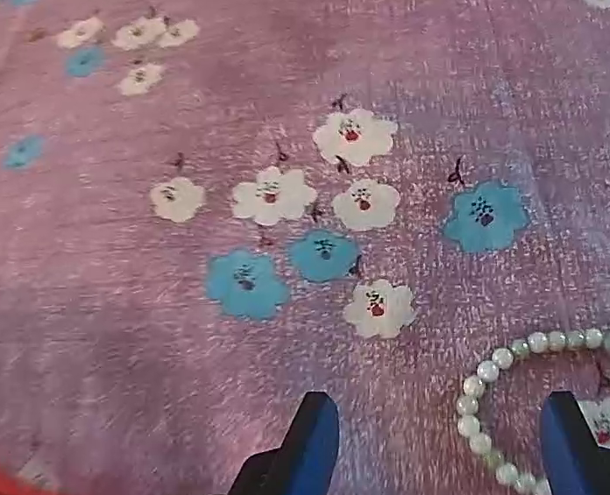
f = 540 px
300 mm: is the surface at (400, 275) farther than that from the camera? no
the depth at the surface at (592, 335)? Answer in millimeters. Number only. 136
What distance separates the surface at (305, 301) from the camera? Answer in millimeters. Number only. 161
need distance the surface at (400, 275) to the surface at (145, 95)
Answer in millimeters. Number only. 134
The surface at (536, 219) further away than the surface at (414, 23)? no
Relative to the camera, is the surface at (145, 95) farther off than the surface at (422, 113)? yes
